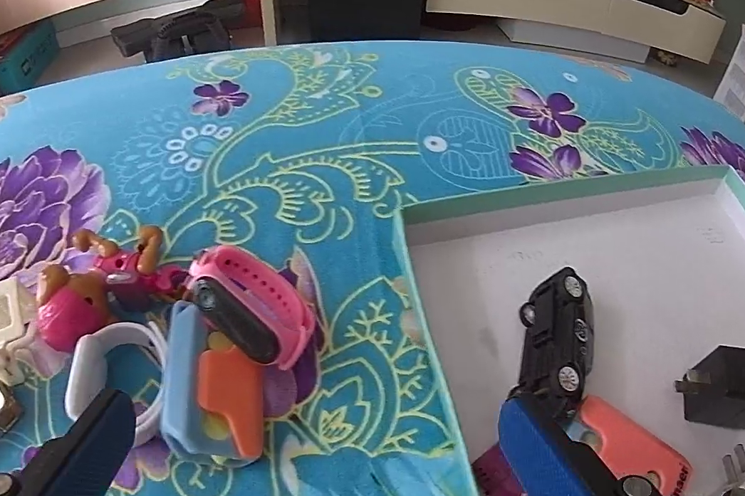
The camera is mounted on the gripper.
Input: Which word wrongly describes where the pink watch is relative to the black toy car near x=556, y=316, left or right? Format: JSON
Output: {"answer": "right"}
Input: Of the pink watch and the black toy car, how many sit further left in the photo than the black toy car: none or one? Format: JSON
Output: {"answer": "one"}
